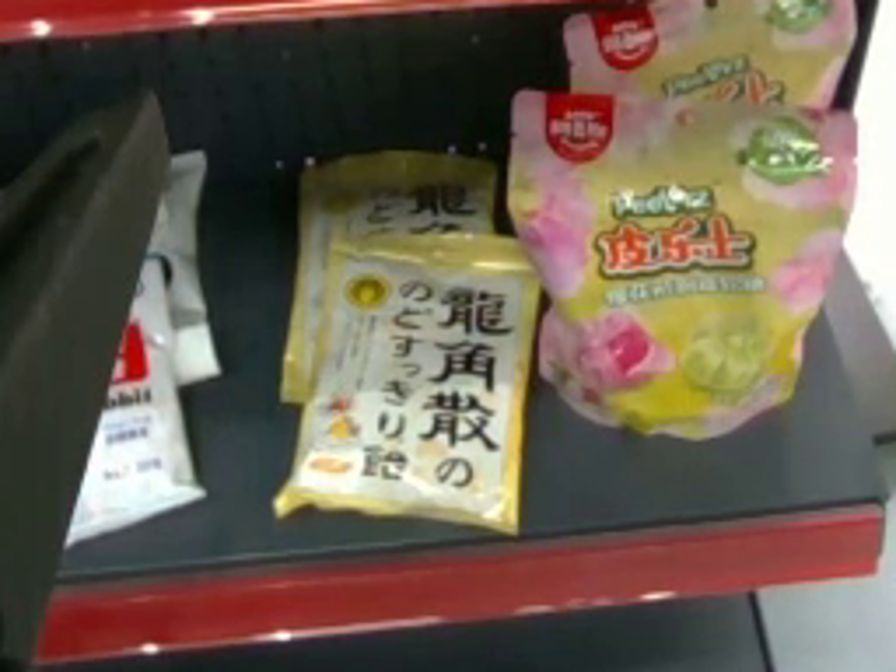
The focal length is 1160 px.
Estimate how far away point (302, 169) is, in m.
0.826
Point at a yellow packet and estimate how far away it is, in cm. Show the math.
Location: (411, 383)
Edges: (319, 369), (524, 389)
Size in the image = sqrt((524 - 319)^2 + (389 - 369)^2) = 206 px
True size: about 12.2 cm
Distance from the camera = focal length * true size / size in the image = 1160 * 12.2 / 206 = 68.7 cm
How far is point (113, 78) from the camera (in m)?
0.767
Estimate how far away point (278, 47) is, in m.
0.770
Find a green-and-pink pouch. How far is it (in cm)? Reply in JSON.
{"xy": [691, 225], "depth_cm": 60.2}
